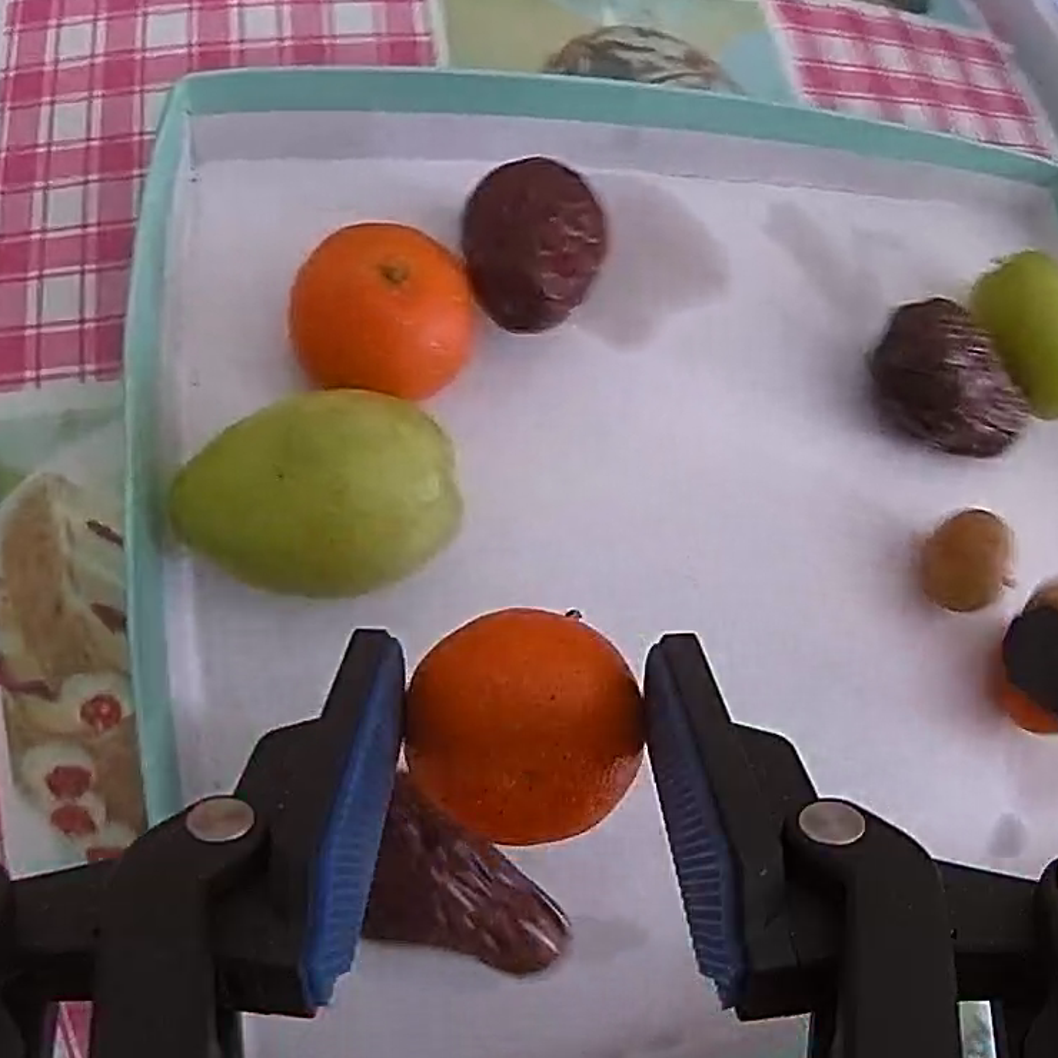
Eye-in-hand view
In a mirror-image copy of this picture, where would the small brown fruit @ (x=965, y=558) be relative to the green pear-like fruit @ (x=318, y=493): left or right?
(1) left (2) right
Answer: 1
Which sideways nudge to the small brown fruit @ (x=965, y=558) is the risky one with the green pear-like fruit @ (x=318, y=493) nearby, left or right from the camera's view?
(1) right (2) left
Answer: 2
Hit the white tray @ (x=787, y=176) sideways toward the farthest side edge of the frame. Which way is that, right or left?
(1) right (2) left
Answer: 2
